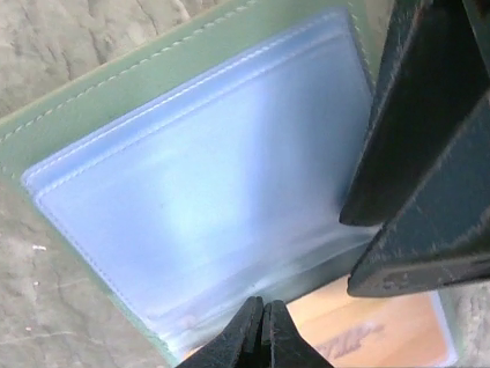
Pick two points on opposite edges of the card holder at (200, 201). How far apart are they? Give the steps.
True span ≈ 7.6 cm
Edge pixels: (179, 87), (292, 298)
Span in pixels = √((292 − 179)² + (298 − 87)²) = 239 px
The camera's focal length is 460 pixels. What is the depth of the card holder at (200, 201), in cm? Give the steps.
Depth = focal length × true span / span in pixels = 460 × 7.6 / 239 = 14.6 cm
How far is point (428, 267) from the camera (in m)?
0.090
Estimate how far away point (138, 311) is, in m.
0.153
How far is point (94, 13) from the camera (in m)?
0.109
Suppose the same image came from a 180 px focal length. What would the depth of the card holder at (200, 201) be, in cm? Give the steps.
Depth = focal length × true span / span in pixels = 180 × 7.6 / 239 = 5.7 cm
